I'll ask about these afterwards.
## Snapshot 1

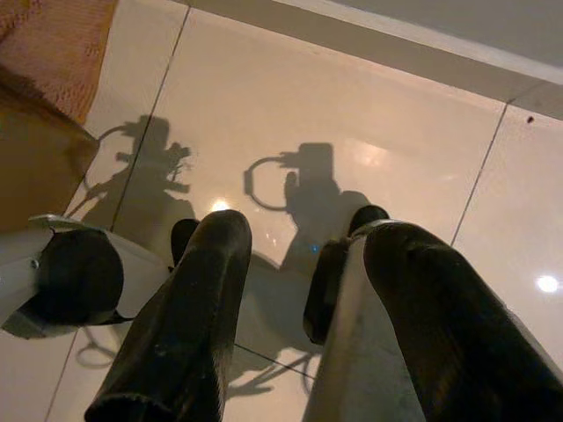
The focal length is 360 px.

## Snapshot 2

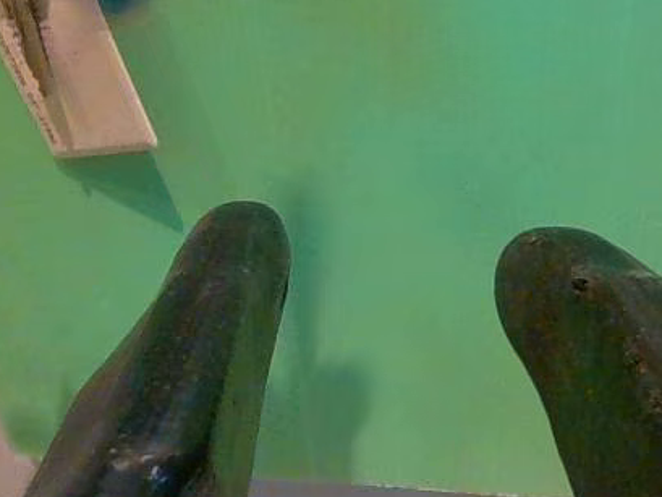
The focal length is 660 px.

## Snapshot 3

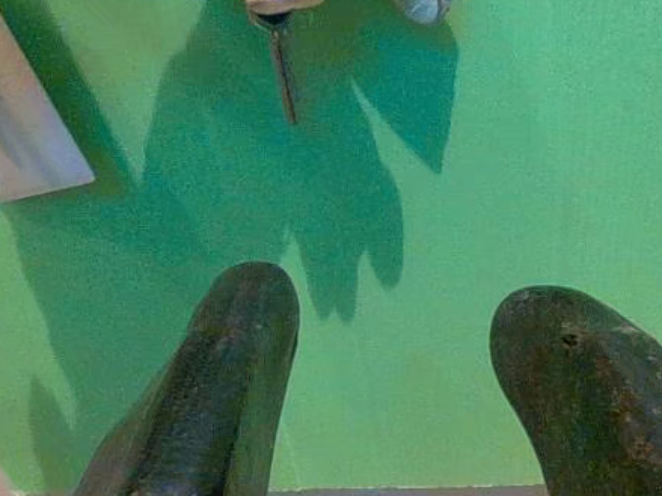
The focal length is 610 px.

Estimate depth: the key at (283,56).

approximately 19.6 centimeters

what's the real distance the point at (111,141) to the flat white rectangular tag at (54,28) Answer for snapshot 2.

approximately 4.3 centimeters

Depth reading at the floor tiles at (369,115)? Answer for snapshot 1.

approximately 60.1 centimeters

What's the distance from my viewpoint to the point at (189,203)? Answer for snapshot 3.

approximately 22.9 centimeters

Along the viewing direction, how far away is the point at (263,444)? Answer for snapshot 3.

approximately 7.6 centimeters

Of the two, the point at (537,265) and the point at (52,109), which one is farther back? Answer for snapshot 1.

the point at (52,109)

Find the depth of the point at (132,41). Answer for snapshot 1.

approximately 66.3 centimeters

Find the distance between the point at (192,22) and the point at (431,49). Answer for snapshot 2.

approximately 7.8 centimeters

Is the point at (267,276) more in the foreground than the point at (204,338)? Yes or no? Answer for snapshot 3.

no

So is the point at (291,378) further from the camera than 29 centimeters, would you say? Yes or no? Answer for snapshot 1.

yes

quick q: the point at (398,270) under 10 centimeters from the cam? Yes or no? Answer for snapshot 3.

no

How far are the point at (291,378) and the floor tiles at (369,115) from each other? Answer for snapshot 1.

approximately 48.2 centimeters

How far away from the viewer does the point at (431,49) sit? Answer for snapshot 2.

approximately 20.4 centimeters

